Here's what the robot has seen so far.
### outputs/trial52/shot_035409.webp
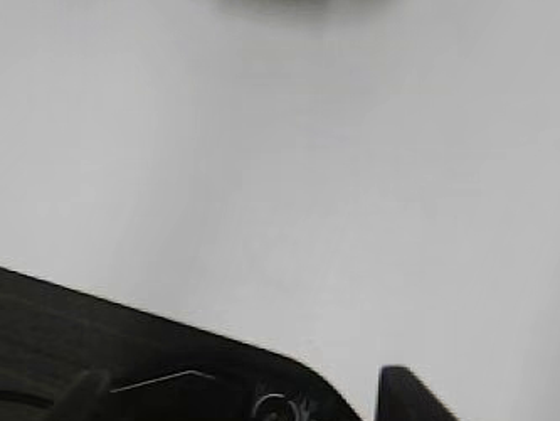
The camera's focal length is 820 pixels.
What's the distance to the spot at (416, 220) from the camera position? 30.4 cm
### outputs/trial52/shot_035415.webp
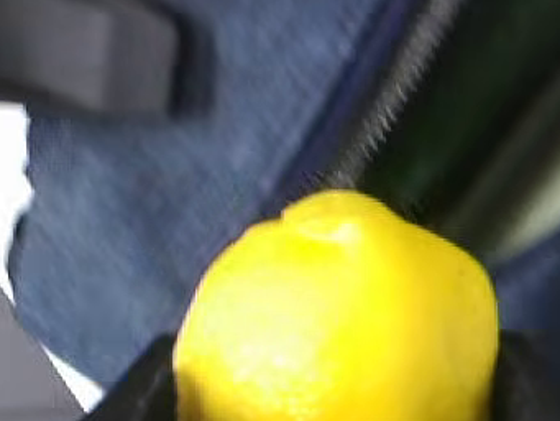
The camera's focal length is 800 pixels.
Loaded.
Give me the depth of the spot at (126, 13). 16.2 cm
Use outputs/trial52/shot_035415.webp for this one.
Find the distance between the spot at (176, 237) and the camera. 18.0 cm
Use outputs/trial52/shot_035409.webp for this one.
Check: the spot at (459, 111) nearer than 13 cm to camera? Nope
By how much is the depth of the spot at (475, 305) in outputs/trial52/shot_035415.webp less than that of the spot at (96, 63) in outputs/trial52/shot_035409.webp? 24.2 cm
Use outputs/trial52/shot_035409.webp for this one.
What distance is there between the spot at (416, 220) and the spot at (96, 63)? 15.1 cm
